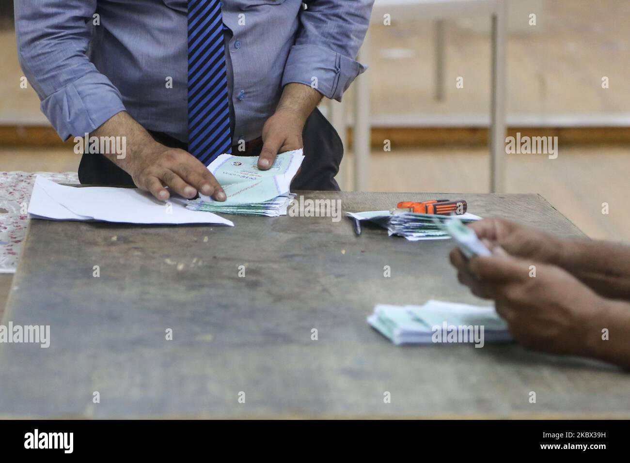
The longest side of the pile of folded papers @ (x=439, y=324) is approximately 0.15 metres.
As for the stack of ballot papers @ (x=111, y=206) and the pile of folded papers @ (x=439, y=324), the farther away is the stack of ballot papers.
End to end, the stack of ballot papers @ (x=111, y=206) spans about 0.28 metres.
